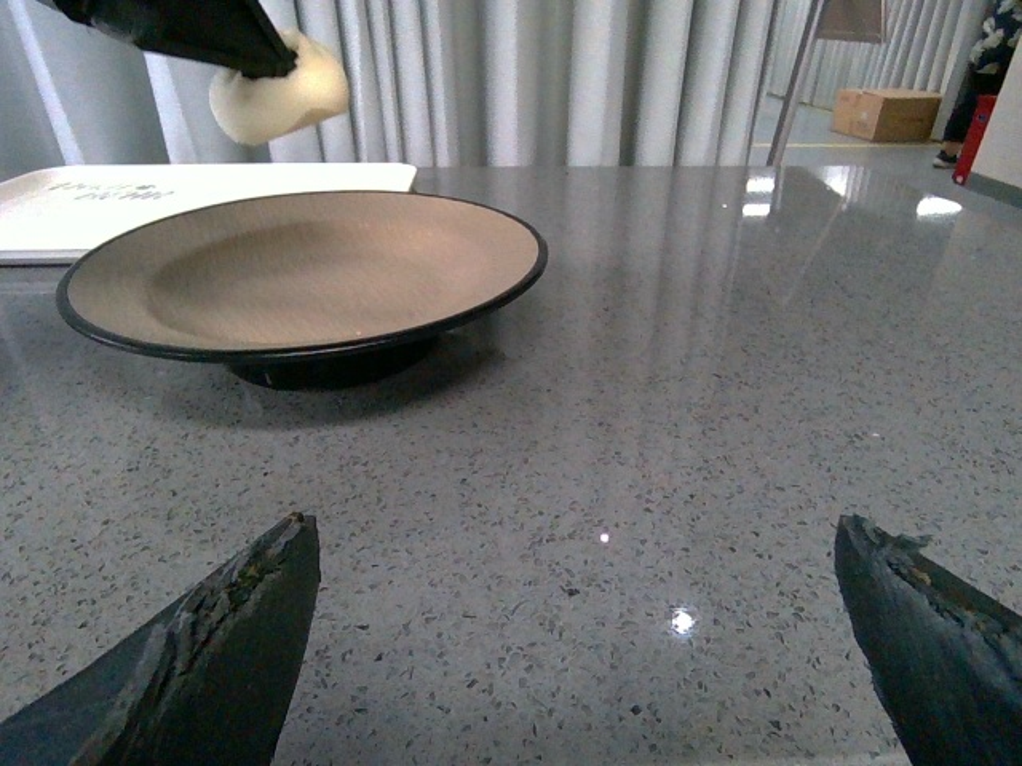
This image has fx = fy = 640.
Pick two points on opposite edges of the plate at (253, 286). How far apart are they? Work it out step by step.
Actual span ≈ 20.4 cm
Opposite edges: (62, 314), (544, 260)
Span in pixels = √((544 - 62)² + (314 - 260)²) = 485 px
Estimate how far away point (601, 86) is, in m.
0.680
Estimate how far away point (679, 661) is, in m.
0.169
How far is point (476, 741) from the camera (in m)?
0.150
